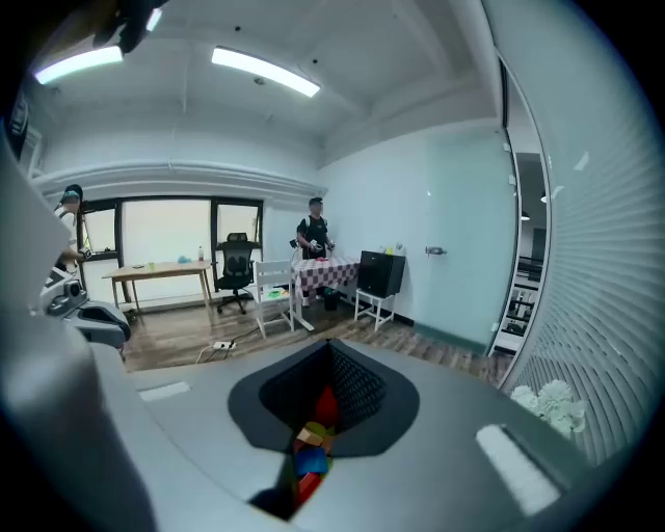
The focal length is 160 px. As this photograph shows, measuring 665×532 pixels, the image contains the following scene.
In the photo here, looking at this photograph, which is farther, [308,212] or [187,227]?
[308,212]

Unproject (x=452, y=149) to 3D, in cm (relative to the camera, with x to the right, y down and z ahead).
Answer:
(133.5, -124.6, 122.9)

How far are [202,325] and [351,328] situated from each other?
1.945m

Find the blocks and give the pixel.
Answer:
(310, 453)

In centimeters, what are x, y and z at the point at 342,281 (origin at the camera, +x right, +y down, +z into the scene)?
(14.0, 23.3, 191.3)

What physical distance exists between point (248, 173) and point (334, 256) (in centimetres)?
199.9

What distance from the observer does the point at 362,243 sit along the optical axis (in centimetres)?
238.2

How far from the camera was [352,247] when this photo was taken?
2.534m

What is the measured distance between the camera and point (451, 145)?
1227 millimetres

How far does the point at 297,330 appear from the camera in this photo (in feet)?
5.817

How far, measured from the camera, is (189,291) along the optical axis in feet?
7.163

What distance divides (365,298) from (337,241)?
44.14 inches

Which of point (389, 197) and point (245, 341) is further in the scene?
point (389, 197)

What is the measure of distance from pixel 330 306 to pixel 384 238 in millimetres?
1277

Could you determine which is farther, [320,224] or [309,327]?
[320,224]

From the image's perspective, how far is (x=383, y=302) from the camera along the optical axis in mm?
2168

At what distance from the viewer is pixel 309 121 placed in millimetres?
2414

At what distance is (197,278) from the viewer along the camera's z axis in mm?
2269
